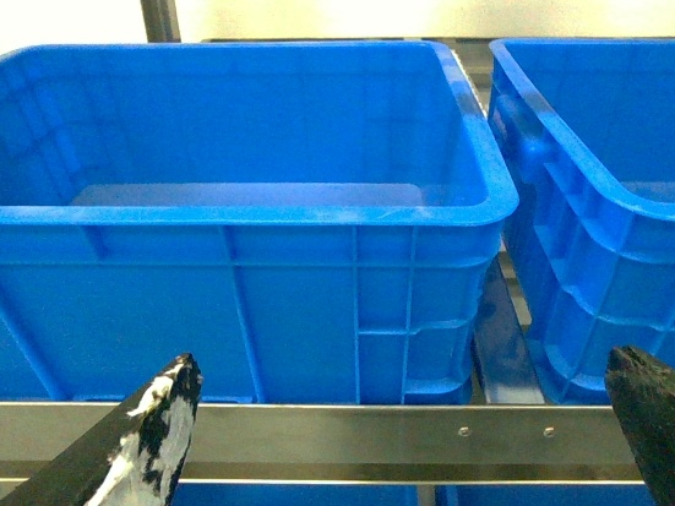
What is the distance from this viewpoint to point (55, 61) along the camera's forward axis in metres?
0.510

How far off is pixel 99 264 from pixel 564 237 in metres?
0.268

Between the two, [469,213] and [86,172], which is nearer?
[469,213]

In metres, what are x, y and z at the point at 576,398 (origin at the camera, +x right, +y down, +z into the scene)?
(0.156, 0.095, 0.312)

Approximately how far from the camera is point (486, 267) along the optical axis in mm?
250

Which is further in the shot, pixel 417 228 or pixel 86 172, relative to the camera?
pixel 86 172

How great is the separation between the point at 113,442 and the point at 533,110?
12.77 inches

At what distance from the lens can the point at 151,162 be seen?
0.571 metres

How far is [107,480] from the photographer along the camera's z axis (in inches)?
2.77

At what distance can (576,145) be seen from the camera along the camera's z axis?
0.278 m

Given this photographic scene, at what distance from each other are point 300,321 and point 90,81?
0.403 meters

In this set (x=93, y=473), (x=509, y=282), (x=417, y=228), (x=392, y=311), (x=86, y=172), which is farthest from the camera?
(x=86, y=172)

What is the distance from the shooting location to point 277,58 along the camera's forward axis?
492 mm

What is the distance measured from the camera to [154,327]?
11.10 inches

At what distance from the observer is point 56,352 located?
0.994ft

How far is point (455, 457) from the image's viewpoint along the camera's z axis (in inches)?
13.38

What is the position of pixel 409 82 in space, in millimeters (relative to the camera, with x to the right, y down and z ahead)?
(73, -172, 493)

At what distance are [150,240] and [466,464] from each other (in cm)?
26.1

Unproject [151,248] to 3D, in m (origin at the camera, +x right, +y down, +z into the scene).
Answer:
(-0.090, -0.002, 0.245)

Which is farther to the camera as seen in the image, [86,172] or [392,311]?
[86,172]

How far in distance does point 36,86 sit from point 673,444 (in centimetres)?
59.4

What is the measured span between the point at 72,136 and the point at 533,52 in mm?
491

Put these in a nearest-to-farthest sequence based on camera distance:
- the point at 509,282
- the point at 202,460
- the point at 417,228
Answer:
the point at 417,228 → the point at 202,460 → the point at 509,282
